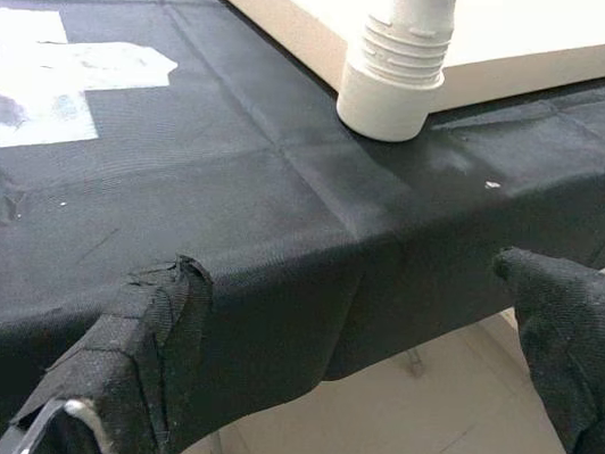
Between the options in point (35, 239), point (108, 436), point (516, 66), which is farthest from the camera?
point (516, 66)

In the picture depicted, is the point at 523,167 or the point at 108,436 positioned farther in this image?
the point at 523,167

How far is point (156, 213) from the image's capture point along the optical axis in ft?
0.60

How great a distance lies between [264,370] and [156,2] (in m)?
0.27

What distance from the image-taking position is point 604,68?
37.9 centimetres

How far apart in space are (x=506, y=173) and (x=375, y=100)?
3.35 inches

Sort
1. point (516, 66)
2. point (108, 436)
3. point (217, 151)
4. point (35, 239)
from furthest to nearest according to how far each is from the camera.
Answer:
1. point (516, 66)
2. point (217, 151)
3. point (35, 239)
4. point (108, 436)

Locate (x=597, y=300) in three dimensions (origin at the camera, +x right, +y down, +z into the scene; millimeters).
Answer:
(49, 12, 74)

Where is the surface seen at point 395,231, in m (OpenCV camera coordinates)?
(0.042, 0.002, 0.206)

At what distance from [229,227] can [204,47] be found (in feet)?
0.55

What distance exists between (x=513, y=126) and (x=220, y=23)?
0.22 m

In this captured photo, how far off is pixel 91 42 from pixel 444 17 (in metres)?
0.20

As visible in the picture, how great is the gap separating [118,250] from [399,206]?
12.3 cm

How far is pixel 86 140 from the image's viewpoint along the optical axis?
211 mm

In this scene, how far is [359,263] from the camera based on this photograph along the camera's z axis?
7.86 inches

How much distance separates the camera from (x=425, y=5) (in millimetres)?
214

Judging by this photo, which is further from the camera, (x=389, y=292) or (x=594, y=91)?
(x=594, y=91)

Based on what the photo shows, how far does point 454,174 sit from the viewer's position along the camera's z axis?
0.803ft

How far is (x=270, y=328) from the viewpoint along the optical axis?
0.632 feet

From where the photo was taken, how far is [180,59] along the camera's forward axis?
28.3 cm

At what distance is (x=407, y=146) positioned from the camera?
0.847 ft

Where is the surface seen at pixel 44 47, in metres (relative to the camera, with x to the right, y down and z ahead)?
(-0.143, -0.100, 0.263)
